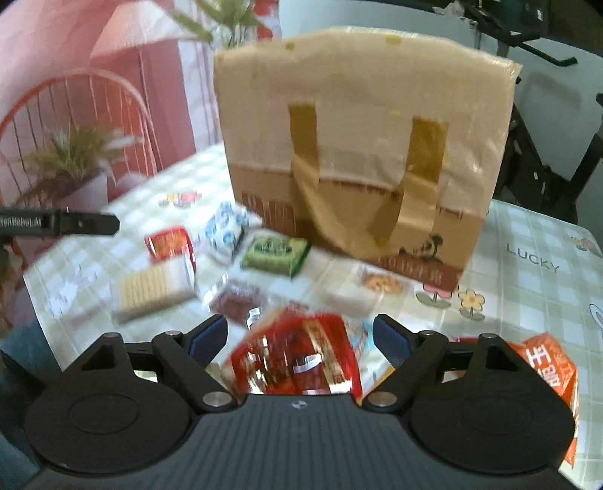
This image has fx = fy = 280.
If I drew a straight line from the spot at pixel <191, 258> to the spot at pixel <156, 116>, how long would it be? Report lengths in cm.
43.3 cm
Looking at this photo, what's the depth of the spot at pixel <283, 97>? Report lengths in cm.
22.2 cm
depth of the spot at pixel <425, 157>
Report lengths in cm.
19.0 cm
